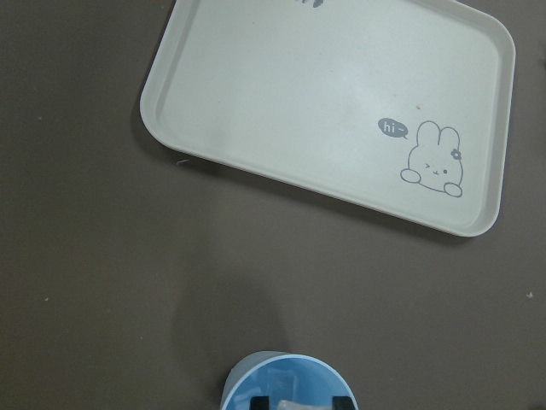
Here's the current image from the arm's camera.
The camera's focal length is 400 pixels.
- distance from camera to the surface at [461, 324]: 32.5 cm
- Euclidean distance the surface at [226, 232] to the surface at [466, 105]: 25.1 cm
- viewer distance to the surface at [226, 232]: 29.8 cm
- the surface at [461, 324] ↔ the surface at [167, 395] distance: 23.5 cm
